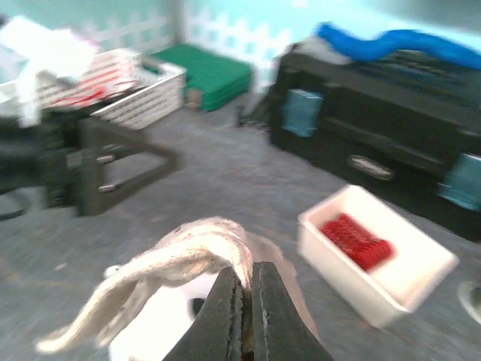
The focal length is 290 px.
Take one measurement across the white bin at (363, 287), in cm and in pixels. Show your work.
Actual size ≈ 12.4 cm
Edge pixels: (334, 288), (400, 216)
Apparent size = √((400 − 334)² + (288 − 216)²) = 98 px
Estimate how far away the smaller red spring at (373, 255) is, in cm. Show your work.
Actual size ≈ 2.8 cm
Edge pixels: (366, 243), (378, 263)
Apparent size = √((378 − 366)² + (263 − 243)²) = 23 px
Depth = focal length × actual size ÷ apparent size = 290 × 2.8 ÷ 23 = 35.3 cm
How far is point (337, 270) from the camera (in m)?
0.340
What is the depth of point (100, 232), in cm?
40.4
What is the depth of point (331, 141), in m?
0.475
